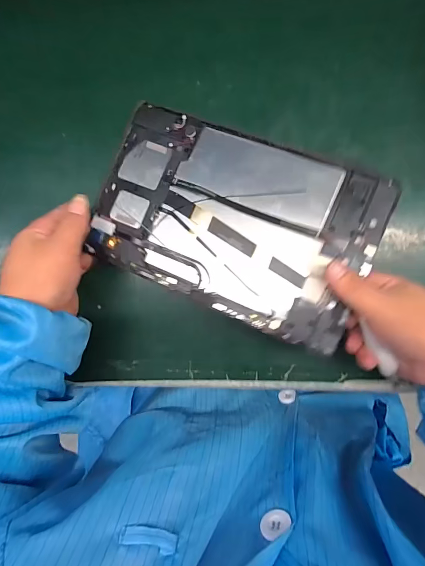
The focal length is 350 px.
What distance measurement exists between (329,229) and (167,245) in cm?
13.8

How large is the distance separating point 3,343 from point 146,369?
147 millimetres

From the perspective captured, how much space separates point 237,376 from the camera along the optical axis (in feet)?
1.119

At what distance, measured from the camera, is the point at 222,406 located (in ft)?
1.122

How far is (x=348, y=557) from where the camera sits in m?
0.207

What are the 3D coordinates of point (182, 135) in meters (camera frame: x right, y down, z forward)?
(-0.027, -0.133, 0.316)

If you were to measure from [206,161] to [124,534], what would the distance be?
277 mm

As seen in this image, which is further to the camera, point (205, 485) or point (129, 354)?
point (129, 354)

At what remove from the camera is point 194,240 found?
1.009ft

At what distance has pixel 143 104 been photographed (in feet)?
1.074

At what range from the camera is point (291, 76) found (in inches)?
13.12

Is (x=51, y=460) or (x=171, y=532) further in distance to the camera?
(x=51, y=460)

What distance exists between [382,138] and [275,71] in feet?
0.391

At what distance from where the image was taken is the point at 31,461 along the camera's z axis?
0.272 meters

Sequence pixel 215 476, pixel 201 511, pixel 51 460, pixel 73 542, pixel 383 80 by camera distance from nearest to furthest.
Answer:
pixel 73 542
pixel 201 511
pixel 215 476
pixel 51 460
pixel 383 80

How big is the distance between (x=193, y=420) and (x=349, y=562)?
0.490ft

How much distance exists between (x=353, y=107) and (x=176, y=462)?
0.336 m

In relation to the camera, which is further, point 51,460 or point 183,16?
point 183,16

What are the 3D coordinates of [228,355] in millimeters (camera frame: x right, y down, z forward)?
(15, 71, 343)

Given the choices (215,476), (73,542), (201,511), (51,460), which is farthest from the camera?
(51,460)

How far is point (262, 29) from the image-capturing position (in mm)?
332

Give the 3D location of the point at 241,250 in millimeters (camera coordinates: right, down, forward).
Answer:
(25, -28, 299)

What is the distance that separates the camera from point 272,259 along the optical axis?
0.293 m
